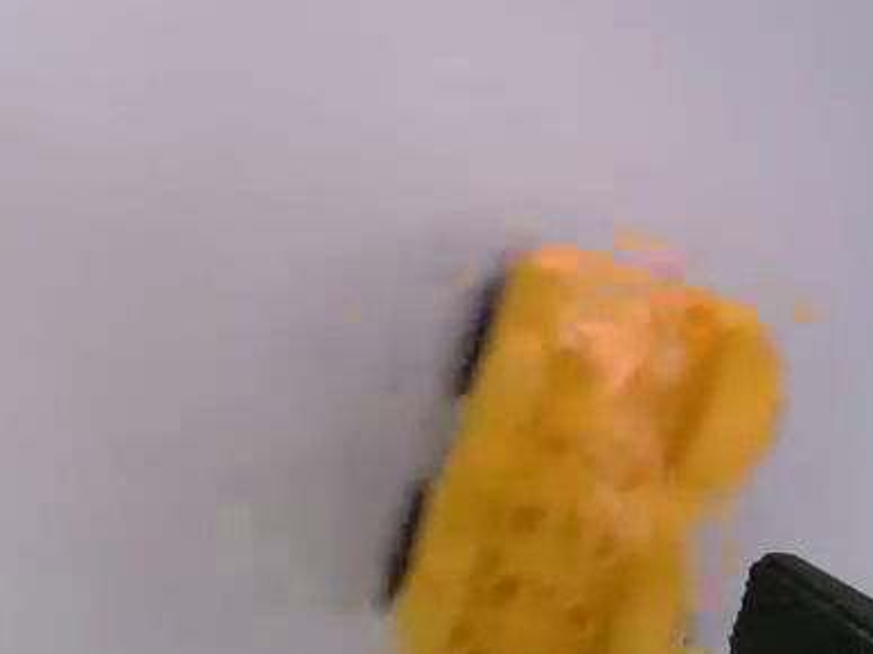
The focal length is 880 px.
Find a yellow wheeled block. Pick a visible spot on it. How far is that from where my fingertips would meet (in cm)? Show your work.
Where the fingertips would meet: pixel (312, 614), depth ~ 9.5 cm
Yellow wheeled block: pixel (621, 400), depth ~ 17.8 cm
Ahead = object depth - fingertip depth = 17.8 - 9.5 = 8.3 cm
Right of the fingertips ~ 6.3 cm
Down from the fingertips ~ -1.3 cm
Distance = sqrt(ahead**2 + right**2 + down**2) = sqrt(8.3**2 + 6.3**2 + (-1.3)**2) = 10.5 cm
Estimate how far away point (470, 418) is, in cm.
18.4
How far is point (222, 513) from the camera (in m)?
0.212
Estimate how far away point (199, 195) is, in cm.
20.9
